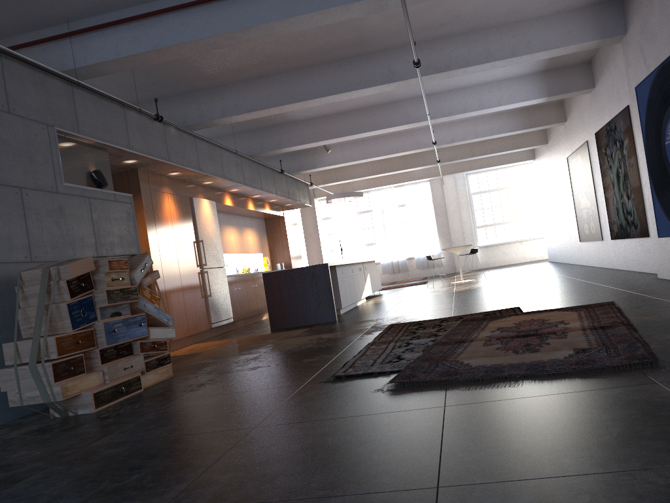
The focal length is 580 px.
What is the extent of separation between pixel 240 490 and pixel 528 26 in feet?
26.0

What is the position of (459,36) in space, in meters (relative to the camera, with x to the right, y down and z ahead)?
(1.46, -3.34, 8.50)

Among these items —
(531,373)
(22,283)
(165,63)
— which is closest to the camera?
(531,373)

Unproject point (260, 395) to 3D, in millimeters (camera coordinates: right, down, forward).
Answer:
(-727, 969, 4265)

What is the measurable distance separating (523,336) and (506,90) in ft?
24.8

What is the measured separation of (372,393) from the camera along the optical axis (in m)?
3.76

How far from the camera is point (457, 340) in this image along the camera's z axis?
5.26 m

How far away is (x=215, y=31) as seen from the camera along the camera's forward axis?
6099 mm

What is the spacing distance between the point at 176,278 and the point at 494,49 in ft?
19.3

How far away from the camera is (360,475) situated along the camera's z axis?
2.33 metres

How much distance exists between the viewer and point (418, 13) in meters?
7.55

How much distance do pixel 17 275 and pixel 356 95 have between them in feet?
18.9

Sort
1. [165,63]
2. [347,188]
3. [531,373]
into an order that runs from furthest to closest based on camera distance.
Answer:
[347,188] > [165,63] > [531,373]

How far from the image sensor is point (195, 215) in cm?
994

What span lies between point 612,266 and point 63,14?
33.7 ft

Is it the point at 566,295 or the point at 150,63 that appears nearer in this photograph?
the point at 150,63

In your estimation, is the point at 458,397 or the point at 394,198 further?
the point at 394,198

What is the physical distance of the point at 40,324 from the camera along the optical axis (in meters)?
4.57

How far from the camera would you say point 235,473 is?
2588 mm

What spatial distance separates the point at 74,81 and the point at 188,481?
5.20 m

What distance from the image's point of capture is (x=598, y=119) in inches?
434

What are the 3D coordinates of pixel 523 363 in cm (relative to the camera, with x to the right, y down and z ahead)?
(109, 66, 384)
